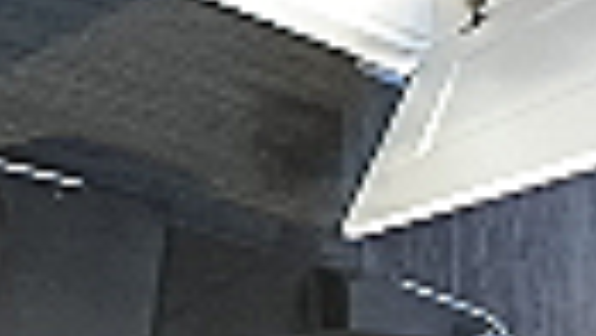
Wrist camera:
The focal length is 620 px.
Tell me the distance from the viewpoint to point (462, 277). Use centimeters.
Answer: Around 107.5 cm.
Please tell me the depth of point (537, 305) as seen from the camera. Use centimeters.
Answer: Around 114.5 cm.
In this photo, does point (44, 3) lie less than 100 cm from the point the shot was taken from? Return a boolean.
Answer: True
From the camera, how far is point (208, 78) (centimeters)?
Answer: Around 91.1 cm.
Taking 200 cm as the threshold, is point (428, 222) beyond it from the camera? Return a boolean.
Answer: False
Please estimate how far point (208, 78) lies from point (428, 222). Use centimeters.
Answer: Around 44.7 cm.
